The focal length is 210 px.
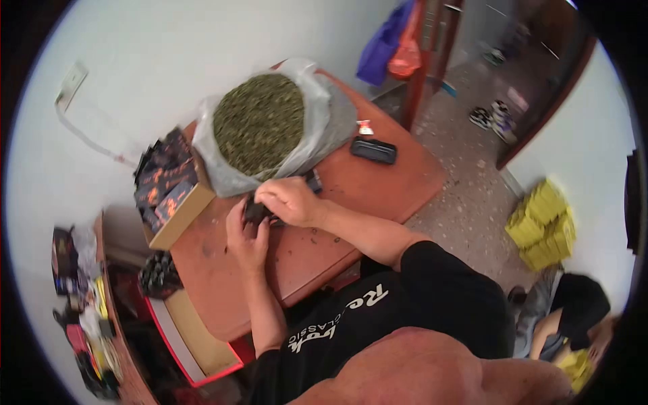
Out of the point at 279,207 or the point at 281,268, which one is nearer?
the point at 279,207

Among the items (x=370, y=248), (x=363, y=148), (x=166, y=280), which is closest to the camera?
(x=370, y=248)

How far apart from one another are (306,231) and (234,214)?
0.544 feet

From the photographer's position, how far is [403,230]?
39.3 centimetres

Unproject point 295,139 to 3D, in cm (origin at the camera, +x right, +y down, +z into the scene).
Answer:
(-6.3, -13.3, 43.4)

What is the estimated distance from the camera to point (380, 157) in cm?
48.0

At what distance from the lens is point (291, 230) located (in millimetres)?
464

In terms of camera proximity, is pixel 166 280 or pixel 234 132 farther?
pixel 166 280

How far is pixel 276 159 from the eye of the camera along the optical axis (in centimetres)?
46.0

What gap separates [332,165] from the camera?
0.489 metres

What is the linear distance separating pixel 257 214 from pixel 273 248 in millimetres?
111

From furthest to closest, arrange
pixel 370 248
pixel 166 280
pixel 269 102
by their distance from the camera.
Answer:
pixel 166 280 > pixel 269 102 > pixel 370 248

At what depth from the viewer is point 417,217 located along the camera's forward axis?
118.0cm

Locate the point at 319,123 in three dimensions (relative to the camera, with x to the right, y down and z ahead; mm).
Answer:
(-12, -166, 421)

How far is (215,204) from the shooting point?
525mm

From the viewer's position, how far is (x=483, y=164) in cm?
125.6

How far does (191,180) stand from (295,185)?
41.5 centimetres

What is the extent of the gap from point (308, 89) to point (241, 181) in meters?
0.241

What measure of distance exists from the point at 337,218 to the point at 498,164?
1.678 meters

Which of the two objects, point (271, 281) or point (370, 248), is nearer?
point (370, 248)

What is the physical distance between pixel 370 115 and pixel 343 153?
0.522 ft

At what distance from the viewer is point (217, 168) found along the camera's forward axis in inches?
16.30

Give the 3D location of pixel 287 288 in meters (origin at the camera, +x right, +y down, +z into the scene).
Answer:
(-0.085, 0.198, 0.434)
